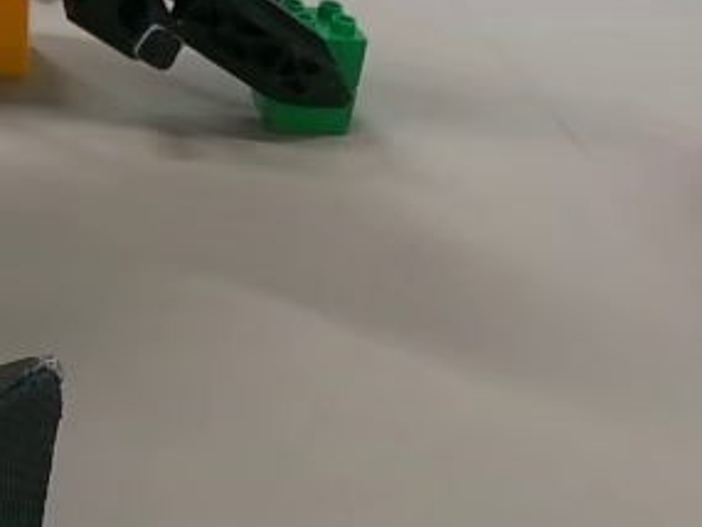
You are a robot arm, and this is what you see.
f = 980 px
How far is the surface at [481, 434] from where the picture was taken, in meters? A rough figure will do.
~0.25 meters
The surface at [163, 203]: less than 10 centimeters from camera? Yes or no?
no
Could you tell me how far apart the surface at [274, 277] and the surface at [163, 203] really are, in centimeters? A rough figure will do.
~5 centimeters
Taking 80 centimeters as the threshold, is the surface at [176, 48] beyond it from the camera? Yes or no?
no
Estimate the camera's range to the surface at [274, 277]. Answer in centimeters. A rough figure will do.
~28 centimeters
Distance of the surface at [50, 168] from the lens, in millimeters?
~304 millimeters
